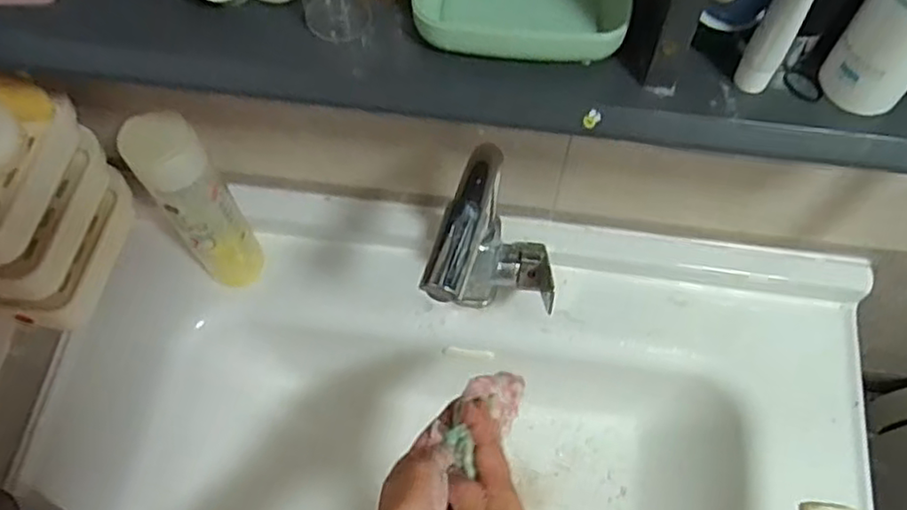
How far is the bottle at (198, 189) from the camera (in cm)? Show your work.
Opposite edges: (135, 115), (257, 280)
True size ≈ 18.9 cm
Apparent size = sqrt((257 - 135)^2 + (280 - 115)^2) = 205 px
Focal length ≈ 670 px
Depth = focal length * true size / apparent size = 670 * 18.9 / 205 = 61.8 cm
